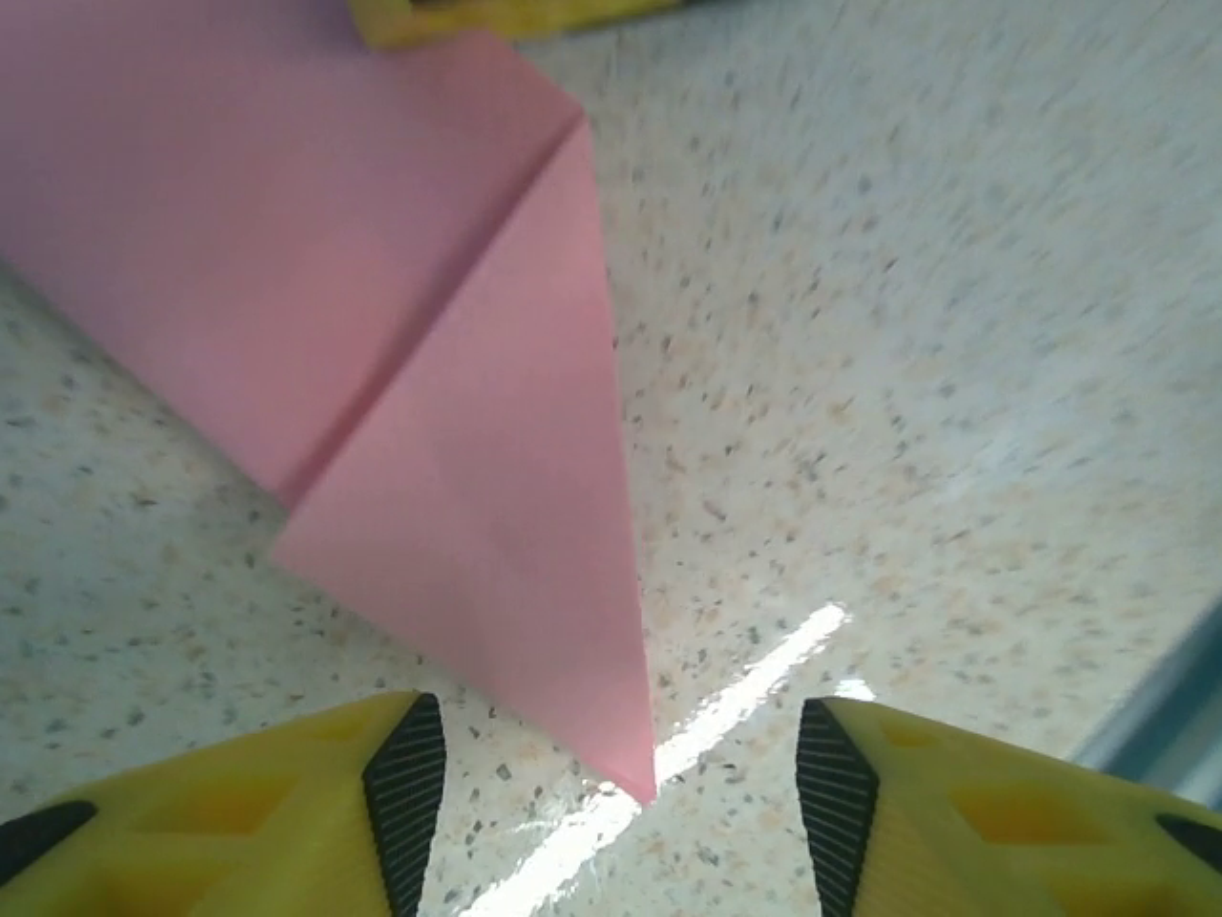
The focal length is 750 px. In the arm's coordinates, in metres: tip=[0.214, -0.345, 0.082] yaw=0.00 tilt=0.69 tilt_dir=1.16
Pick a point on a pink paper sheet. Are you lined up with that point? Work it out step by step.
Pink paper sheet: pixel (333, 243)
Going straight down, the gripper lands at: (522, 664)
Gap right in the picture: about -0.042 m
Gap up in the picture: about 0.085 m
Picture right, in the arm's axes = (cos(yaw), sin(yaw)) = (cos(0.00), sin(0.00)) = (1.000, 0.000)
Picture up, in the arm's axes = (-sin(yaw), cos(yaw)) = (0.000, 1.000)
Move = gap right * picture right + gap up * picture up = -0.042 * (1.000, 0.000) + 0.085 * (0.000, 1.000) = (-0.042, 0.085) m
New position = tip + move = (0.214, -0.345) + (-0.042, 0.085) = (0.172, -0.260) m
Distance to move = sqrt((-0.042)^2 + 0.085^2) = 0.095 m
Lined up (within 0.02 m)? 0.095 >= 0.02, so no
